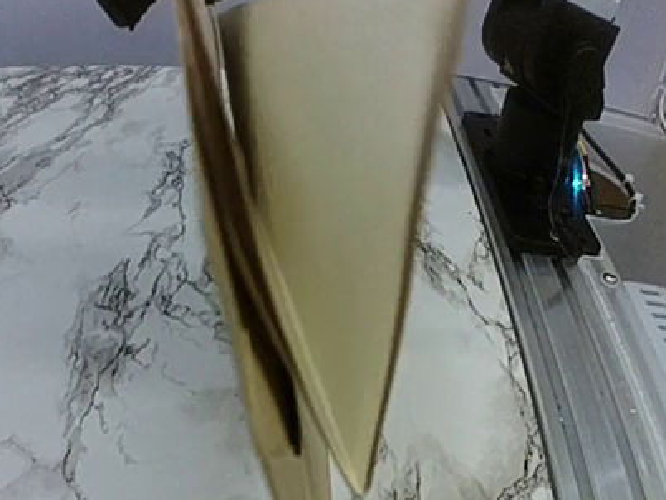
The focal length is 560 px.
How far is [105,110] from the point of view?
438 mm

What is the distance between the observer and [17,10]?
0.541m

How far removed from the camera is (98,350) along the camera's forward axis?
0.244 metres

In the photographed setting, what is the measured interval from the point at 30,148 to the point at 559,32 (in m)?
0.382

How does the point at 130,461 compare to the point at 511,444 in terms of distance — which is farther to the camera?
the point at 511,444

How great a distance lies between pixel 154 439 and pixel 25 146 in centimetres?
28.7

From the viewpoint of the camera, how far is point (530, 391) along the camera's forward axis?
256 millimetres

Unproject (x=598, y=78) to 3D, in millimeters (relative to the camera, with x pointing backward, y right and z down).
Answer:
(-326, 172, -113)

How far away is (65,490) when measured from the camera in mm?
187

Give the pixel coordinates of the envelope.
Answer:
(312, 426)

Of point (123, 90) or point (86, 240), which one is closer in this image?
point (86, 240)

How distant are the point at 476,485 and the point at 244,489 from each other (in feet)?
0.310

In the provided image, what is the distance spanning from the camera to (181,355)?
24.9 centimetres

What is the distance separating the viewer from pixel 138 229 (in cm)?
31.7

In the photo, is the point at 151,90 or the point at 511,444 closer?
the point at 511,444

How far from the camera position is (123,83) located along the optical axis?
1.583 feet

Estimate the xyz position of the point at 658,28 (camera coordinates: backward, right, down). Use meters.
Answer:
(-0.531, 0.368, -0.255)

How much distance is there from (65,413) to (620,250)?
14.13 inches
